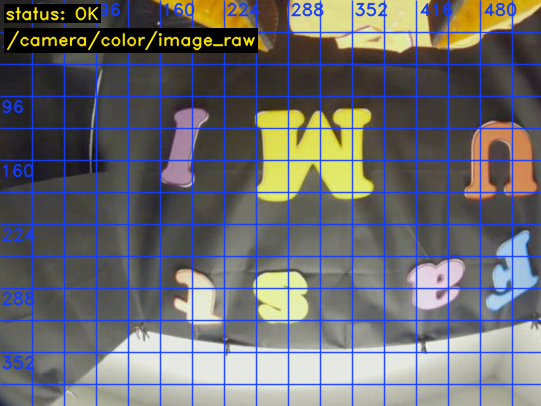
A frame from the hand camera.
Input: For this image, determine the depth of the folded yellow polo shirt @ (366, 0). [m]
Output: 0.358
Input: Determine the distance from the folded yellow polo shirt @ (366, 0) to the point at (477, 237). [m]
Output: 0.992
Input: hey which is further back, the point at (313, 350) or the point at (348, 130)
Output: point at (313, 350)
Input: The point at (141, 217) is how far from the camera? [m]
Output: 1.022
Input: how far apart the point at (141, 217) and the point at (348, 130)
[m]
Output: 0.787
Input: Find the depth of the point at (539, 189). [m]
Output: 0.863
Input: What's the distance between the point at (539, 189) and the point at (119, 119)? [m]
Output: 1.618
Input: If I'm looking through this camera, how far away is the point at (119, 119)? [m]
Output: 0.952
